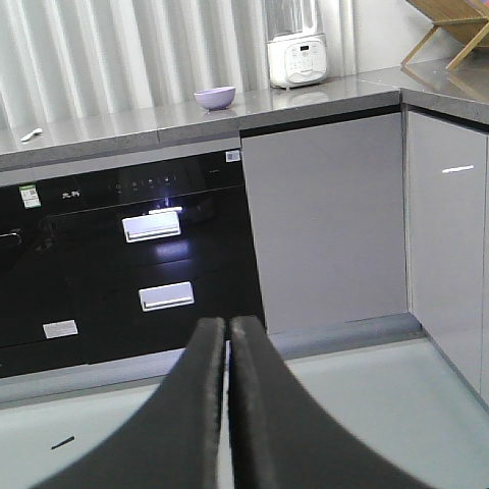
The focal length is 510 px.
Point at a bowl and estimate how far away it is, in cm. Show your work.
Location: (215, 98)
Opposite edges: (196, 101), (235, 96)
Apparent size = sqrt((235 - 196)**2 + (101 - 96)**2) = 39 px
Actual size ~ 12.1 cm
Distance from the camera = focal length * actual size / apparent size = 510 * 12.1 / 39 = 158.2 cm
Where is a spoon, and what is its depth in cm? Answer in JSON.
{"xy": [31, 133], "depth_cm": 166.5}
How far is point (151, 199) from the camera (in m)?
1.495
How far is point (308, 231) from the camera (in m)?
1.561
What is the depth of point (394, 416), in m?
1.404
